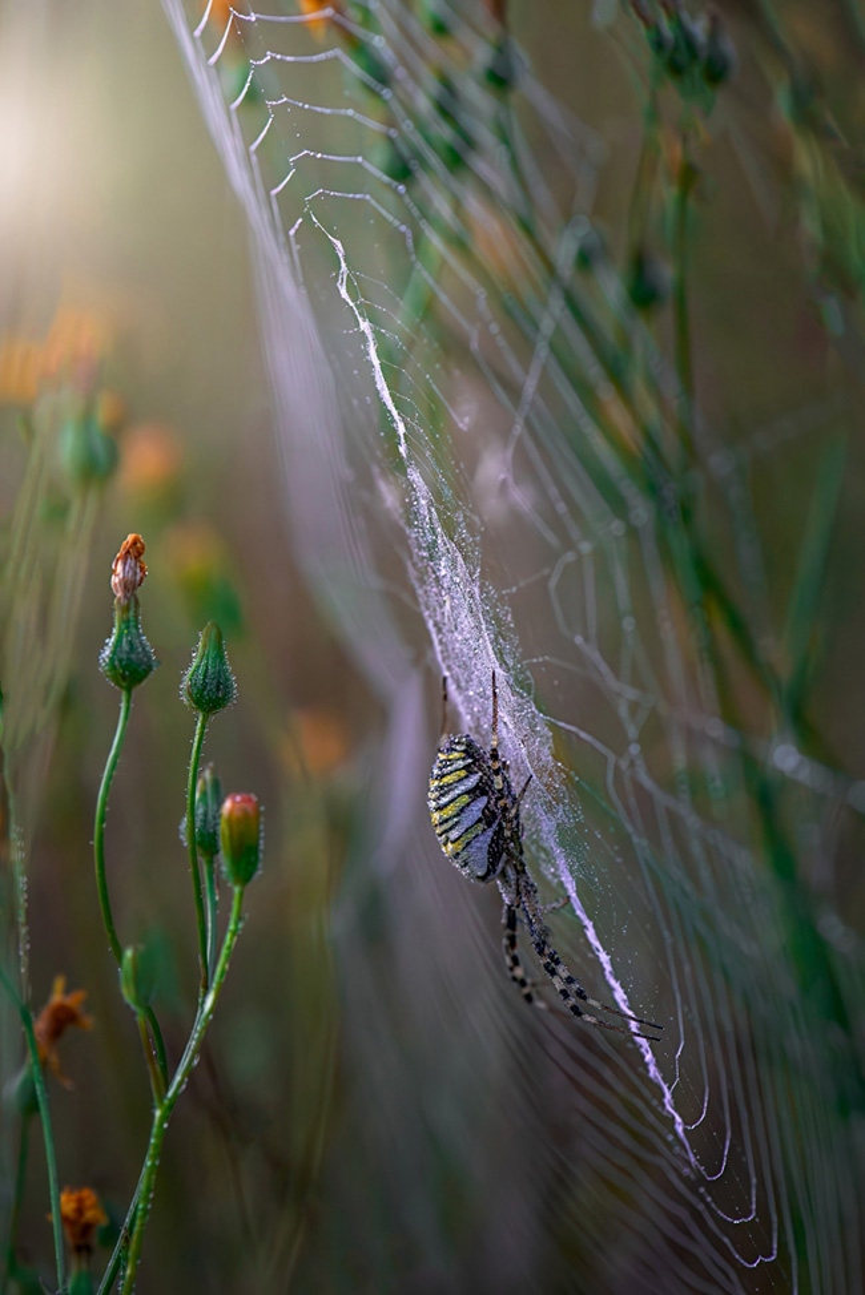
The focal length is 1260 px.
- the withered orange flower at pixel (59, 1023) how wide
- 0.3 in
